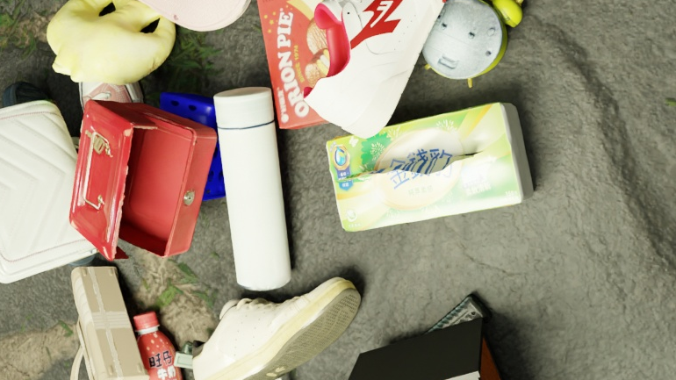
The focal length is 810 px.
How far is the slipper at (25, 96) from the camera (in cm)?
108.5
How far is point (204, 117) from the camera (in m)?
0.929
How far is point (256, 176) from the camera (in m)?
0.892
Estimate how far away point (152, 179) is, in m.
0.847
